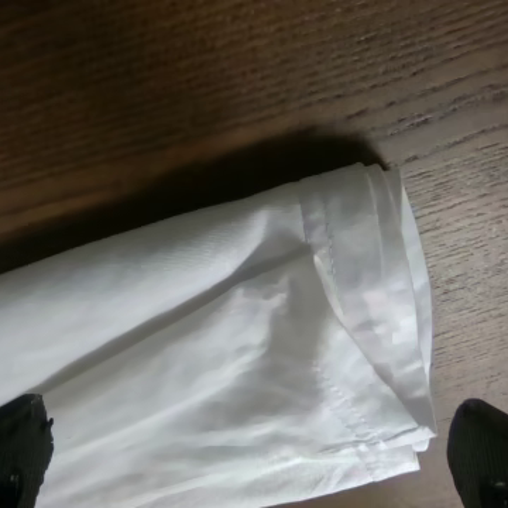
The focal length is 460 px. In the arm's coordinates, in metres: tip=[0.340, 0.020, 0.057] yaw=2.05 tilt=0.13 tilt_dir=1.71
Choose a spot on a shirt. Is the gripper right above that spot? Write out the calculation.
Shirt: at (225, 369)
Spot straight below the gripper: (231, 299)
Gap right in the image ~ -0.002 m
Gap up in the image ~ -0.026 m
Image right, in the arm's axes = (cos(yaw), sin(yaw)) = (cos(2.05), sin(2.05)) = (-0.461, 0.887)
Image up, in the arm's axes = (-sin(yaw), cos(yaw)) = (-0.887, -0.461)
Move = gap right * image right + gap up * image up = -0.002 * (-0.461, 0.887) + (-0.026) * (-0.887, -0.461) = (0.024, 0.010) m
Goal = tip + move = (0.340, 0.020) + (0.024, 0.010) = (0.364, 0.030) m
Length of the move = sqrt(0.024**2 + 0.010**2) = 0.026 m
Lined up (within 0.02 m)? 0.026 >= 0.02, so no
